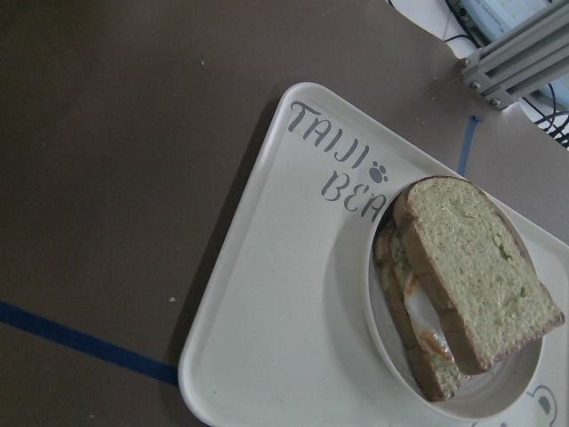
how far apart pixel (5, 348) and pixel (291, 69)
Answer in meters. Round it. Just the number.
0.28
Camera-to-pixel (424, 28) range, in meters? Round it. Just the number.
0.45
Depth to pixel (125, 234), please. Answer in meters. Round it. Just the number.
0.26
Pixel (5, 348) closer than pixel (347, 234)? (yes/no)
yes
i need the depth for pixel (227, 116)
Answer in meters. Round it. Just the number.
0.31
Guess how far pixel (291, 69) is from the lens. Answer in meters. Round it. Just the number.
0.35
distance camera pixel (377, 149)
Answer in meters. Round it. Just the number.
0.37
